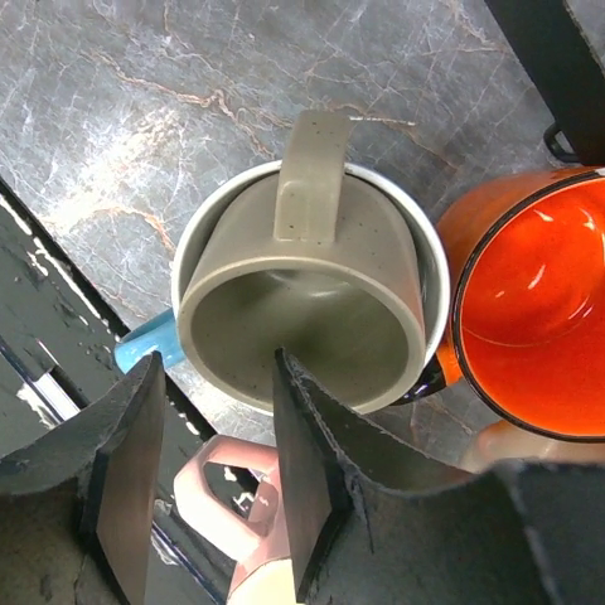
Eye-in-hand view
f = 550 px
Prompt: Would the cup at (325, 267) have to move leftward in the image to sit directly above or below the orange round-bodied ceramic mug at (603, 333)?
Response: No.

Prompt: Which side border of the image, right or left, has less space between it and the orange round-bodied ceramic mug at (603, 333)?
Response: Right.

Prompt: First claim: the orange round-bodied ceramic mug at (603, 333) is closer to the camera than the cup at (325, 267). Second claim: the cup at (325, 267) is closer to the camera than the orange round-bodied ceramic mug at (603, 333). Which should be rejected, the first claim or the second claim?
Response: The first claim.

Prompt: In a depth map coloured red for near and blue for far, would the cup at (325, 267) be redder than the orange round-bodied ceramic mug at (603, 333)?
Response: Yes.

